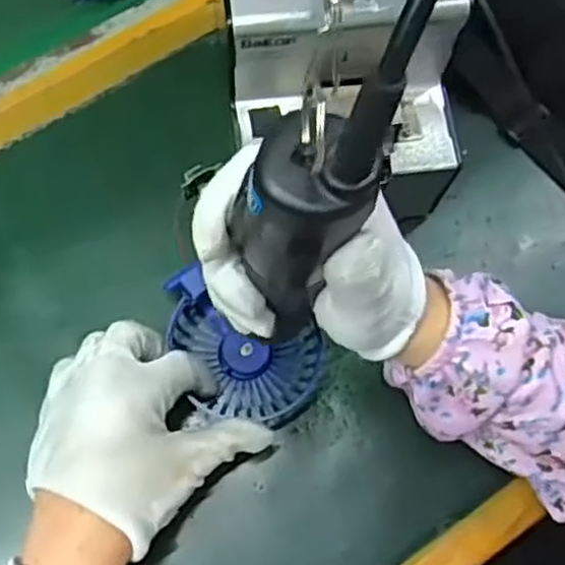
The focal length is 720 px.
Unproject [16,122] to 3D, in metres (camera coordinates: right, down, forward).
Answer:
(-0.183, -0.111, 0.480)

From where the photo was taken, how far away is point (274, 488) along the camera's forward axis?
1.416 feet

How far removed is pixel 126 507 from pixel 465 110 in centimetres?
33.6

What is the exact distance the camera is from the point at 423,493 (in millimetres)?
421

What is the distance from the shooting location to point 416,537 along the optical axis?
0.418 metres

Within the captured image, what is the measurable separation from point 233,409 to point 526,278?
203 millimetres

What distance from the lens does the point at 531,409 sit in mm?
342

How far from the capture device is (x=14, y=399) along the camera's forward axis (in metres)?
0.433

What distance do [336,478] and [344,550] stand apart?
0.039 meters

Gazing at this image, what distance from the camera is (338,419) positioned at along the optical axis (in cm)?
43.7

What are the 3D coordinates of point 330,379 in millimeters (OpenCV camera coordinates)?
(29, 57, 441)

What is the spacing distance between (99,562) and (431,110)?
292 mm

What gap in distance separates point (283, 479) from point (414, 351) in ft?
0.482

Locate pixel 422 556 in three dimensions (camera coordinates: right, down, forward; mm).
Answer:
(77, 151, 415)

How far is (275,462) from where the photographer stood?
43.4 cm

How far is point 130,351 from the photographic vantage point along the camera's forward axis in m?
0.385

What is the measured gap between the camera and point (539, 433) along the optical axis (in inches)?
13.77
